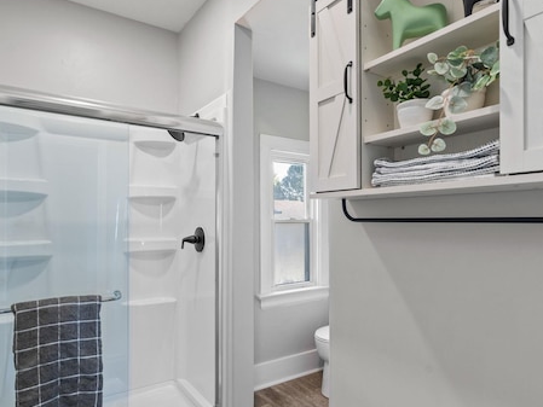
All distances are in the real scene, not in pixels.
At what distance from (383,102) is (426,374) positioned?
81 cm

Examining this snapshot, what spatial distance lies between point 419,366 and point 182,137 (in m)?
1.67

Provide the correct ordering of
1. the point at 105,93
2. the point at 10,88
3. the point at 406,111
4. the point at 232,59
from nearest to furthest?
the point at 406,111
the point at 10,88
the point at 232,59
the point at 105,93

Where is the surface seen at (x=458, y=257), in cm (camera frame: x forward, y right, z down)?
(93, 50, 15)

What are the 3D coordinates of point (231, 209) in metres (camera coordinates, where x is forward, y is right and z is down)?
(1.95, -0.21, 0.04)

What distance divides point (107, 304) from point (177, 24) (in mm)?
1917

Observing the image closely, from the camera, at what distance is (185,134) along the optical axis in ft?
6.81

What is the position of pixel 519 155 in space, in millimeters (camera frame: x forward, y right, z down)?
(662, 464, -90)

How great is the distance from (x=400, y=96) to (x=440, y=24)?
19 centimetres

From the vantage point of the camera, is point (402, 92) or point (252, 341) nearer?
point (402, 92)

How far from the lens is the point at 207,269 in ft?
6.85

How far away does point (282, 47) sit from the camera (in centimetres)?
242

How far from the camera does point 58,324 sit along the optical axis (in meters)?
1.57

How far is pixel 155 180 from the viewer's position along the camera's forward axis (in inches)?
84.3

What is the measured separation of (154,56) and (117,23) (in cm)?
28

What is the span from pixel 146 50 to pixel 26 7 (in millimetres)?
694

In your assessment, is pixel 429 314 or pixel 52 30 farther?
pixel 52 30

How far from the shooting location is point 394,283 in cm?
109

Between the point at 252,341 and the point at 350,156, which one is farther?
the point at 252,341

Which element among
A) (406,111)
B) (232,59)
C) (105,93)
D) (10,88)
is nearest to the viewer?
(406,111)

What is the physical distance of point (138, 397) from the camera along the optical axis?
1955 millimetres

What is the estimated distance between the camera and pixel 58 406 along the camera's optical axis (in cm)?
154

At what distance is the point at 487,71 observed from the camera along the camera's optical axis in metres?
0.79
